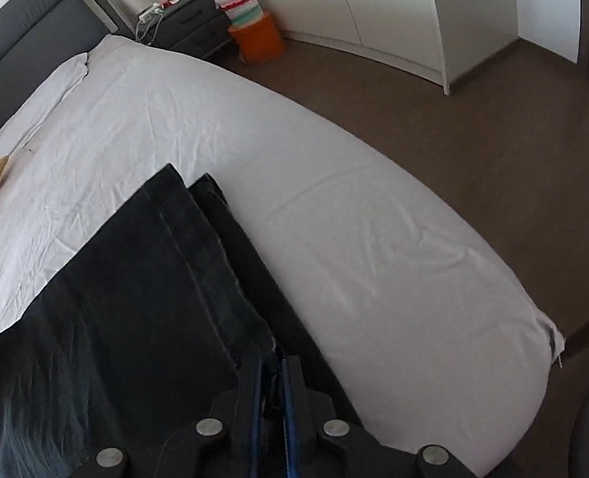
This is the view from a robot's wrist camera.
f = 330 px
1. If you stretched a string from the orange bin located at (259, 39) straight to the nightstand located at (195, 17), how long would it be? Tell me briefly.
Just about 36.4 centimetres.
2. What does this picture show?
A robot gripper is over a folded dark garment, apparently a pair of pants, on a bed with a pale sheet, with a dark nightstand, an orange container and light cabinets in the background.
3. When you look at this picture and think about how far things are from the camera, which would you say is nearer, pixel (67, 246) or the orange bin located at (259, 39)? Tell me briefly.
The closer one is pixel (67, 246).
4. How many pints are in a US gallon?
8 pints
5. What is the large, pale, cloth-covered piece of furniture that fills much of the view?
A bed
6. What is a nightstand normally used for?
Keeping things within reach beside a bed
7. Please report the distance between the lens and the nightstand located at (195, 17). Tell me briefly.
I'd say 138.1 centimetres.
